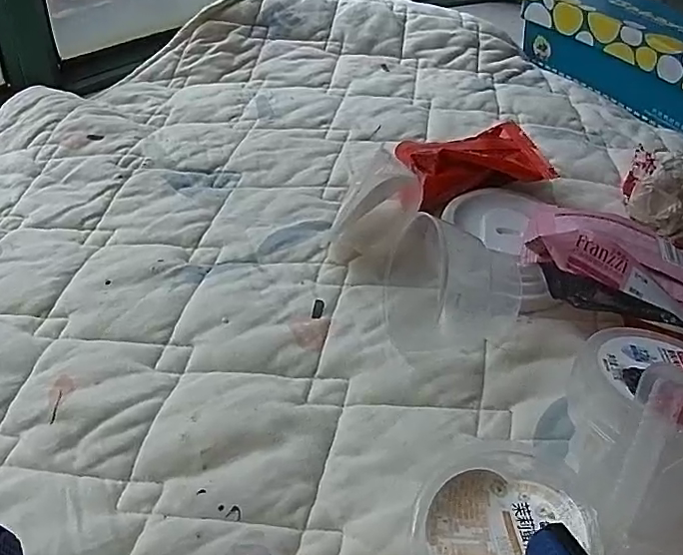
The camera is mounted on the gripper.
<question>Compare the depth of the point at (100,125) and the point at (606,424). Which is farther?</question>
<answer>The point at (100,125)</answer>
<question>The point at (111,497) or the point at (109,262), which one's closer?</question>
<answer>The point at (111,497)</answer>
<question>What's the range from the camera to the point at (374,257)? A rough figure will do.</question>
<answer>34cm</answer>
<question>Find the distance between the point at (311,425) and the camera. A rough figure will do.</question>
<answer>26cm</answer>
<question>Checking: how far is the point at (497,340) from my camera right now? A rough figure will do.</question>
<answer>30cm</answer>
